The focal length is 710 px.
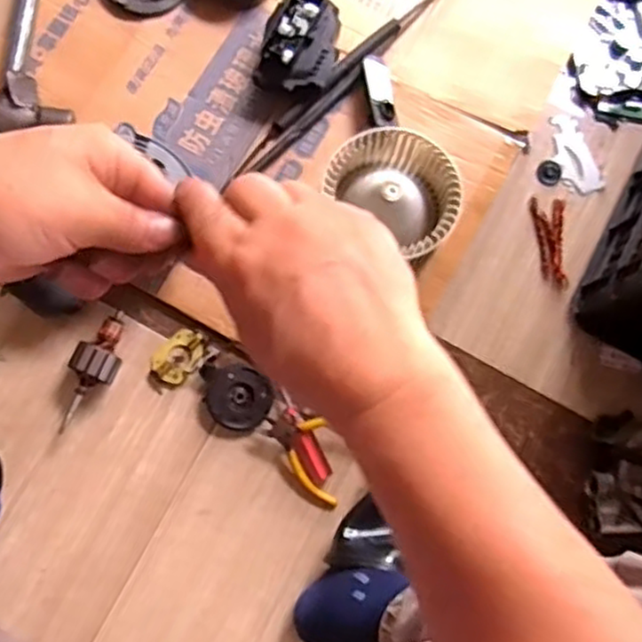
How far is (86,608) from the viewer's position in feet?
2.33

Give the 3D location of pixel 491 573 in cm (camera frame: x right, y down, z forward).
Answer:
(6.4, 9.6, 27.8)

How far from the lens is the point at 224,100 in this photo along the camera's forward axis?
83.4 cm

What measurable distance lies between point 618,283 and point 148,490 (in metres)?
0.53

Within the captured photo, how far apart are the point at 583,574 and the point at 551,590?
1.7cm

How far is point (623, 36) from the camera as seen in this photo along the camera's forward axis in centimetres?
90.6

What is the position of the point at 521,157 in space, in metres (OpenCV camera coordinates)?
(0.238, -0.195, 0.871)

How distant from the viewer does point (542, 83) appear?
0.85 metres

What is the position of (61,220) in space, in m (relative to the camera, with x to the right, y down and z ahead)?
(-0.111, -0.043, 0.296)

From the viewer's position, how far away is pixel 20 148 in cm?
29.1

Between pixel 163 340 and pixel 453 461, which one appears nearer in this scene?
pixel 453 461

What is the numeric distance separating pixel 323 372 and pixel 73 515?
536 mm

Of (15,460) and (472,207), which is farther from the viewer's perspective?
(472,207)

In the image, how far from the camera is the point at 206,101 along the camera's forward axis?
83.1 centimetres

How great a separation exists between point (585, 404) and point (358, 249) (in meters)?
0.61

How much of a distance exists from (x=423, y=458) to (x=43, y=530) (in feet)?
1.84

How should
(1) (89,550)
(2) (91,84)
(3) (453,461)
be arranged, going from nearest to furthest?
(3) (453,461), (1) (89,550), (2) (91,84)

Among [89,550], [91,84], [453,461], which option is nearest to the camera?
[453,461]

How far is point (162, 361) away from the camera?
0.76 m

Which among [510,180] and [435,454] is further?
[510,180]

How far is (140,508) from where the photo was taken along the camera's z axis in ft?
2.41

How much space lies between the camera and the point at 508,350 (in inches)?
32.90

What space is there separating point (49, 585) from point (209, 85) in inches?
22.82
